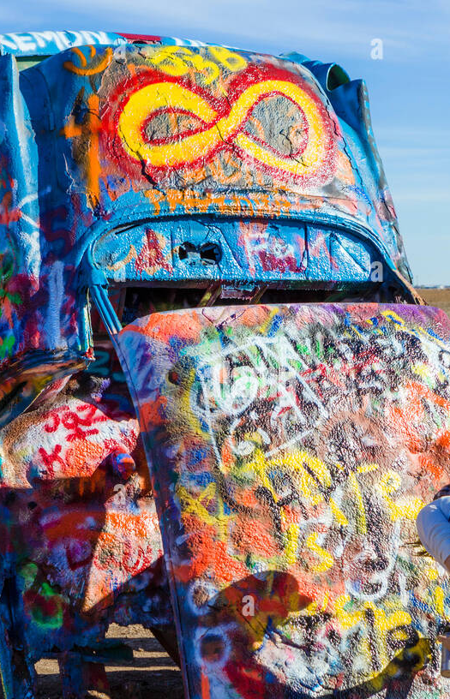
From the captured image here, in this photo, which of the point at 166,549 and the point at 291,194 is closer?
the point at 166,549

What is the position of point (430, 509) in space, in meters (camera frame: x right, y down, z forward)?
(0.91, 0.71, 5.02)

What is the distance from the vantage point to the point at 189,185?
20.1 ft

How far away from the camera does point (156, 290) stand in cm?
669

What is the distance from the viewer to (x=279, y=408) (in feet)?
18.4

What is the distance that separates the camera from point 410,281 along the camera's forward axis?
21.9 feet

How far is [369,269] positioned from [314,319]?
80cm

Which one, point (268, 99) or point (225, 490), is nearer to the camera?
point (225, 490)

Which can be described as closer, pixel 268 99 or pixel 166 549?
pixel 166 549

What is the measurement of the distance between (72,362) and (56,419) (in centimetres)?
99

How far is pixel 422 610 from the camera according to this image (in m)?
5.48

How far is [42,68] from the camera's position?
20.2 feet

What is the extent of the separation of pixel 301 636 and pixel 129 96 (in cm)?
294

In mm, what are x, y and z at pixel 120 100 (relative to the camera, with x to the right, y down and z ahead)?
(-547, -1302, 6091)

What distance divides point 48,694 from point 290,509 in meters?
2.20

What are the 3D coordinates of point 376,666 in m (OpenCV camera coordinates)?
(0.72, 1.51, 5.33)

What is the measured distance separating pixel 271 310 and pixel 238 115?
119cm

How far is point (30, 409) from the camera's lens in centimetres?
655

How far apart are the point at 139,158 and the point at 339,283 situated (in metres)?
1.31

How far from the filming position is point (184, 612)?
17.0 feet

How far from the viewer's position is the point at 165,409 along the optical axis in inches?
216
